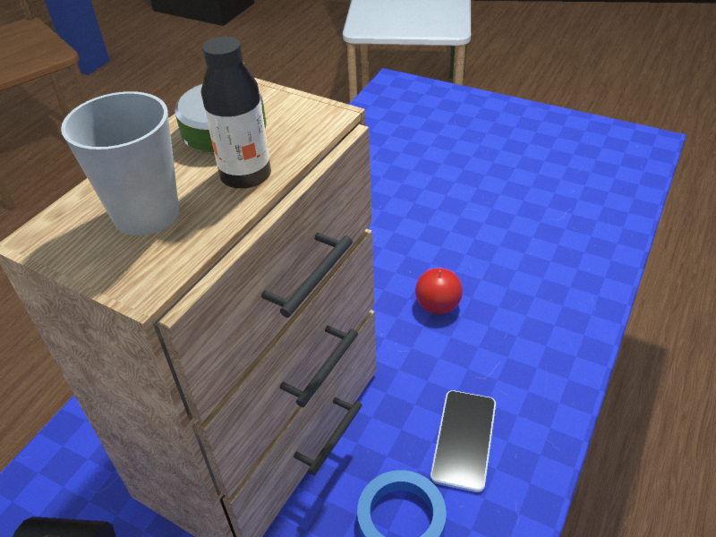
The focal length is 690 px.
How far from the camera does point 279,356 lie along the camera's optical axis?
0.705 m

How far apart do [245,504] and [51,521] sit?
0.196 meters

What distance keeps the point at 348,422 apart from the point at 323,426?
0.141ft

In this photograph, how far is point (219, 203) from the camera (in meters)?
0.611

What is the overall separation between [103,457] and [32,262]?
448 mm

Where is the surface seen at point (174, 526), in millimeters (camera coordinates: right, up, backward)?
(-227, -318, -852)

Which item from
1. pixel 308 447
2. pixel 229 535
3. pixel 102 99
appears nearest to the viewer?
pixel 102 99

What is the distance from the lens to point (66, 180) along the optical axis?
2.609 meters

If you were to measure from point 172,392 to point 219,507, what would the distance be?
8.35 inches

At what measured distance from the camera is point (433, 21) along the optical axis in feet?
7.936

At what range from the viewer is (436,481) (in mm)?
874

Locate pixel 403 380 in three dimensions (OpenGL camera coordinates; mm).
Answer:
(65, -161, -994)

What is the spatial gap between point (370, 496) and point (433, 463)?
0.324 feet

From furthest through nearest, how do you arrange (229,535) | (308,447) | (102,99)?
(308,447)
(229,535)
(102,99)

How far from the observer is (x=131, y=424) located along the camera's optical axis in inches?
27.04

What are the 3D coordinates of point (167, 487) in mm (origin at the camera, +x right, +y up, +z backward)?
(-210, -242, -764)

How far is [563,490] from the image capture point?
0.866 meters

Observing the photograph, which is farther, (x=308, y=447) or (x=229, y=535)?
(x=308, y=447)

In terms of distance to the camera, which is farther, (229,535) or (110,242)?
(229,535)

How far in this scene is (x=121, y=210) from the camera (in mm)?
560

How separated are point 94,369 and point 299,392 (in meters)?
0.203

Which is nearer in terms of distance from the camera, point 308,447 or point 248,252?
point 248,252

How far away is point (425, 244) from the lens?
1195 millimetres
